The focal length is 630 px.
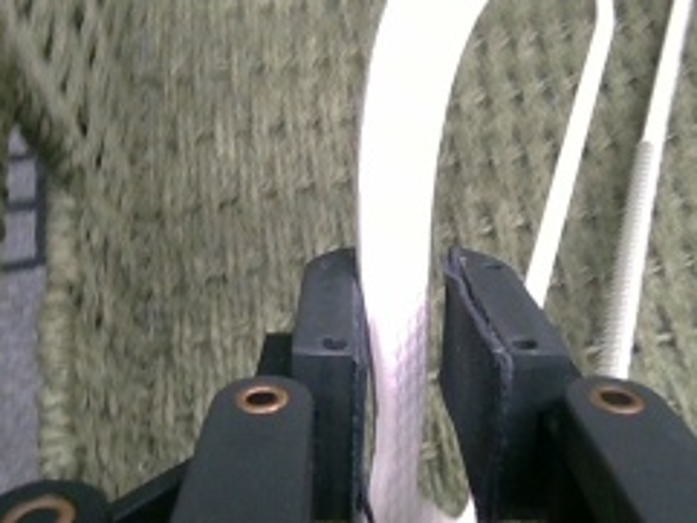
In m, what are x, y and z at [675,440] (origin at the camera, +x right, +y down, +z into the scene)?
(0.034, 0.019, 0.065)

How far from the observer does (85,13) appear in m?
0.169

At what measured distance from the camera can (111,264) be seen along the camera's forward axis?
6.81 inches

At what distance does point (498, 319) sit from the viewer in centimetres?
8.6

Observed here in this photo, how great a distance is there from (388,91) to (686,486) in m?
0.061

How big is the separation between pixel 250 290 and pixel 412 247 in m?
0.122

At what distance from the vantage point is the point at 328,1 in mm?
253

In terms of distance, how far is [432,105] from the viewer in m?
0.091

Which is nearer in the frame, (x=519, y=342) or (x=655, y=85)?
(x=519, y=342)

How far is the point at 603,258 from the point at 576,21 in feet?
0.337

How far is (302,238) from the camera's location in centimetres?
21.5

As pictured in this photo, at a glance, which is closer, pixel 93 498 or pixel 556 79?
pixel 93 498

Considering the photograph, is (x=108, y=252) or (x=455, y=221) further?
(x=455, y=221)

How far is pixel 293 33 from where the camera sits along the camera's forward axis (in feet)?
0.809

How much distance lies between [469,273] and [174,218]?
14.3 centimetres

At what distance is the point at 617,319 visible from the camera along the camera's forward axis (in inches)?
8.04

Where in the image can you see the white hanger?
[420, 137]

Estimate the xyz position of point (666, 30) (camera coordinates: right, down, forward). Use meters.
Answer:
(0.128, -0.093, 0.253)
